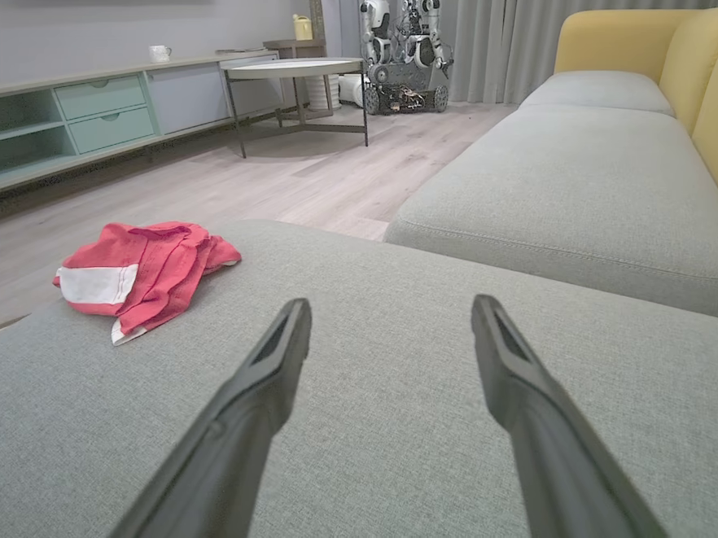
the garment at (129, 276) how wide
A rough figure will do. Say it as you would aloud. Answer: fourteen centimetres
Of the fabric at (575, 201) and the yellow backrest at (705, 30), which has the smaller depth? Answer: the fabric
Estimate the distance from the camera to the garment at (129, 276). A rough figure will do. Say it as you would aloud. Answer: forty-one centimetres
